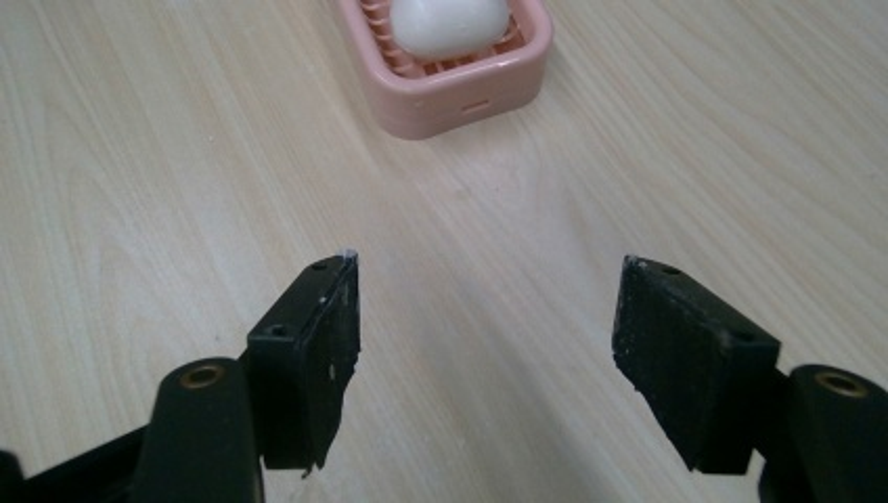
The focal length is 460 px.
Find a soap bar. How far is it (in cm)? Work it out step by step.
Position in the image: (442, 28)
Opposite edges: (392, 30), (505, 30)
Size in pixels = 505 − 392 = 113 px
Real size ≈ 4.8 cm
Distance = focal length × real size ÷ size in pixels = 460 × 4.8 ÷ 113 = 19.5 cm
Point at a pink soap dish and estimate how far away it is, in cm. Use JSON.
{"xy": [430, 97], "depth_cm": 19.2}
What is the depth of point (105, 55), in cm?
22.9
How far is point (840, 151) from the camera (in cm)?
21.7
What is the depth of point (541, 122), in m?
0.220
